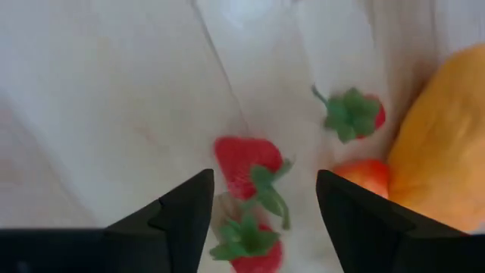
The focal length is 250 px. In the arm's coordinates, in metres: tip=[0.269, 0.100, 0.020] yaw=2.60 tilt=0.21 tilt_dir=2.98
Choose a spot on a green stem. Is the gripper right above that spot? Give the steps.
Green stem: at (315, 92)
Where the gripper would land: (263, 174)
Offset right in the image ≈ 0.036 m
Offset up in the image ≈ 0.035 m
Image right, in the arm's axes = (cos(yaw), sin(yaw)) = (cos(2.60), sin(2.60)) = (-0.857, 0.516)
Image up, in the arm's axes = (-sin(yaw), cos(yaw)) = (-0.516, -0.857)
Move = offset right * image right + offset up * image up = 0.036 * (-0.857, 0.516) + 0.035 * (-0.516, -0.857) = (-0.049, -0.011) m
Goal = tip + move = (0.269, 0.100) + (-0.049, -0.011) = (0.220, 0.089) m
Length of the move = sqrt((-0.049)^2 + (-0.011)^2) = 0.050 m
Lined up (within 0.02 m)? 0.050 >= 0.02, so no
